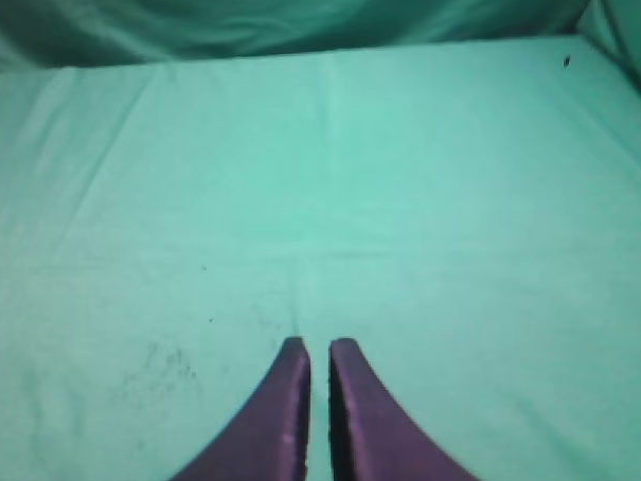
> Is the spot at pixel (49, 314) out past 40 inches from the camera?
no
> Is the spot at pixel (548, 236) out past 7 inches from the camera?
yes
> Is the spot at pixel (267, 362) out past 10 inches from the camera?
yes
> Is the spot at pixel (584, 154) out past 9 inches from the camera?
yes
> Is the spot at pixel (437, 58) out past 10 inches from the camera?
yes
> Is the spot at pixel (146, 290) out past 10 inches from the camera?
yes
